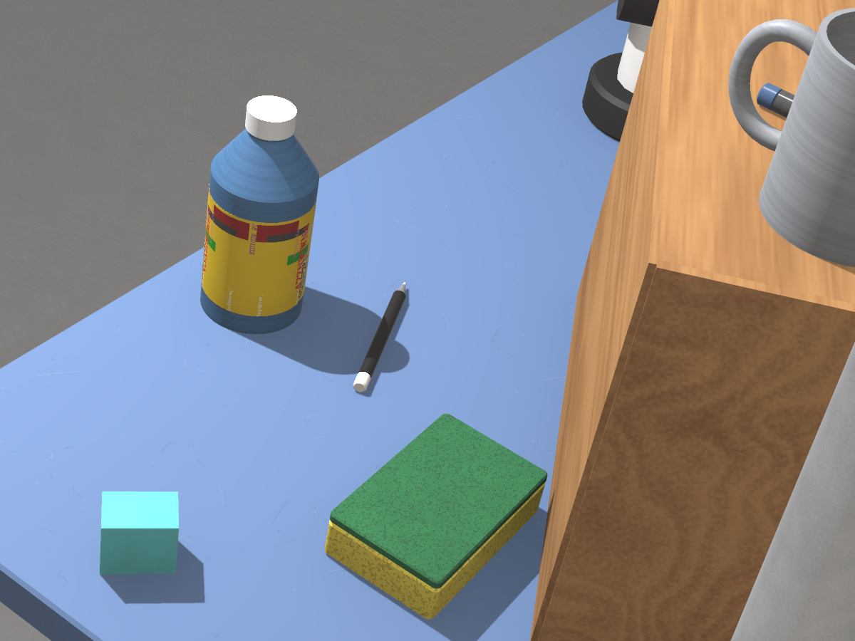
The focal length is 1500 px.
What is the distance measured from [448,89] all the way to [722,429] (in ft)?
7.60

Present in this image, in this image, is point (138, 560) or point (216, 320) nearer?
point (138, 560)

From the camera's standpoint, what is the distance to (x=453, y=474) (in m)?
0.84

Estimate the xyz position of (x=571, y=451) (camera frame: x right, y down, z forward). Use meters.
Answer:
(0.078, 0.071, 0.809)

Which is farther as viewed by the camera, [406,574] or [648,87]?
[648,87]

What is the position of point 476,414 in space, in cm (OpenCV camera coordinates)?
(3.1, 5.9, 93.6)

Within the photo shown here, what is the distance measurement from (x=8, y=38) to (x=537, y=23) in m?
1.11

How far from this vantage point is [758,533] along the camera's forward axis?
72.1 centimetres

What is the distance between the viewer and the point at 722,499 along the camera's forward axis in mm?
711

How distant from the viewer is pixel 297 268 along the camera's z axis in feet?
3.10

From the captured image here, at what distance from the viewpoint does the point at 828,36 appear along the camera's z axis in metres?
0.66

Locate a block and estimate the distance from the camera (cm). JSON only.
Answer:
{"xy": [139, 533], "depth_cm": 77.5}

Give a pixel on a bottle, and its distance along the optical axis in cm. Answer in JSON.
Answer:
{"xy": [259, 223], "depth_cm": 90.7}

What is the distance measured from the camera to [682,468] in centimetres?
70.3

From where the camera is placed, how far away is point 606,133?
1.22 m

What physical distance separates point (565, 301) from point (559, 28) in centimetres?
227.5

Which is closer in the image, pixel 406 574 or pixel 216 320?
pixel 406 574

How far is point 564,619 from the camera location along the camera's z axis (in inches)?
30.67

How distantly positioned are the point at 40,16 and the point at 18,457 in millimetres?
2235
